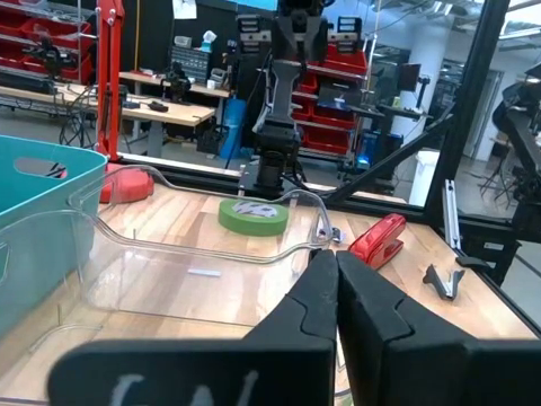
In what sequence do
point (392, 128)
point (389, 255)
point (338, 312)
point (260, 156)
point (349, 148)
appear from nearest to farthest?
point (338, 312)
point (389, 255)
point (260, 156)
point (392, 128)
point (349, 148)

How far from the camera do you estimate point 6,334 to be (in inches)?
12.52

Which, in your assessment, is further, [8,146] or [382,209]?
[382,209]

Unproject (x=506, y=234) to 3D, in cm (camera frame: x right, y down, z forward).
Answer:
(53.2, 7.0, 77.2)

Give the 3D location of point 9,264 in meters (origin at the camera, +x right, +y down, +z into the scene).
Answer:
(-0.199, 0.047, 0.296)

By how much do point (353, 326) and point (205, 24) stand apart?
200.07 inches

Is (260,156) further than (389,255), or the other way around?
(260,156)

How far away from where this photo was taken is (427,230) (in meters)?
0.740

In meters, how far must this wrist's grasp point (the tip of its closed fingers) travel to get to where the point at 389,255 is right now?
0.476

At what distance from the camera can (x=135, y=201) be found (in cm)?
65.7

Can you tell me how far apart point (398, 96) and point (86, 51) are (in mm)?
3651

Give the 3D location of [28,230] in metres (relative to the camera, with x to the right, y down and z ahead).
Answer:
(-0.191, 0.022, 0.306)

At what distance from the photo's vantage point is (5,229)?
27.8 centimetres

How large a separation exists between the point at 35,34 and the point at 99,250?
5.253m

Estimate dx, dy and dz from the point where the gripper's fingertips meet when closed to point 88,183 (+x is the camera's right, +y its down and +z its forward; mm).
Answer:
(-201, -40, 273)

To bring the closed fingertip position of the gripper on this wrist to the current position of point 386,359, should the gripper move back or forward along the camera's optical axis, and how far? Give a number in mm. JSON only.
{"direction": "back", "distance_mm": 49}

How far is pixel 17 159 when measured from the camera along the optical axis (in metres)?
0.458

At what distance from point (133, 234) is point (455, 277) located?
46.8 centimetres

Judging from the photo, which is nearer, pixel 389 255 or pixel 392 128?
pixel 389 255

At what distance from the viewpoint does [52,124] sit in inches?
148.90

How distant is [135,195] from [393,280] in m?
0.453

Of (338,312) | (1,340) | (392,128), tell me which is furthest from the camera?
(392,128)

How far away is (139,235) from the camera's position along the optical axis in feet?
1.763

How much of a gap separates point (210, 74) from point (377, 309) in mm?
4983

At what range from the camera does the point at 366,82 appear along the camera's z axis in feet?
13.590

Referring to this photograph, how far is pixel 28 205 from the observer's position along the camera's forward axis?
295 mm

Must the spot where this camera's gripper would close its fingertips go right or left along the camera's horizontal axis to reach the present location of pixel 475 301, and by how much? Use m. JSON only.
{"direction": "right", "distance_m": 0.267}
